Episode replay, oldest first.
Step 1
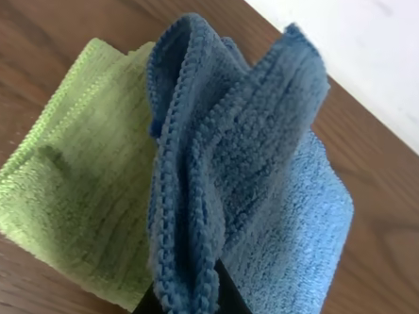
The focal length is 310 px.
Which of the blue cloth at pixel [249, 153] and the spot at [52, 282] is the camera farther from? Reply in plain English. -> It's the spot at [52, 282].
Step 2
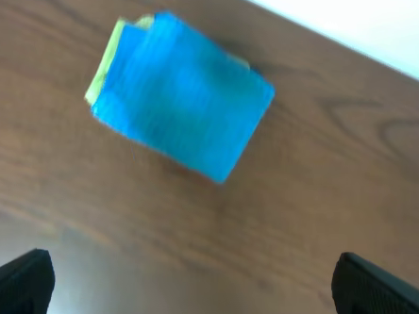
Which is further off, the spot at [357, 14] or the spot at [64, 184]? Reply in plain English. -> The spot at [357, 14] is farther.
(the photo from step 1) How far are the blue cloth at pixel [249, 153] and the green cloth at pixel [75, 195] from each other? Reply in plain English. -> Somewhere around 9.0 centimetres.
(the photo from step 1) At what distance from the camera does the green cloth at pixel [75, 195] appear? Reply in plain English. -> About 15.1 centimetres from the camera.
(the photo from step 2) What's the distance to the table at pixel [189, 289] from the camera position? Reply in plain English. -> 32.6 centimetres.
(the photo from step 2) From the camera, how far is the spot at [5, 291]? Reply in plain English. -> Depth: 6.9 centimetres.
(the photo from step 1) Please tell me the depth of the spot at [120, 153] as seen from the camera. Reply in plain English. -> Estimated at 16.4 centimetres.
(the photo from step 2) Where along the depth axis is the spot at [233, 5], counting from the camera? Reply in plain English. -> It's roughly 40.5 centimetres from the lens.
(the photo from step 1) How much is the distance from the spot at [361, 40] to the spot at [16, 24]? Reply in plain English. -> roughly 26.6 centimetres
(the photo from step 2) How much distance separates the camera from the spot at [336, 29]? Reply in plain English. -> Maybe 45.5 centimetres.
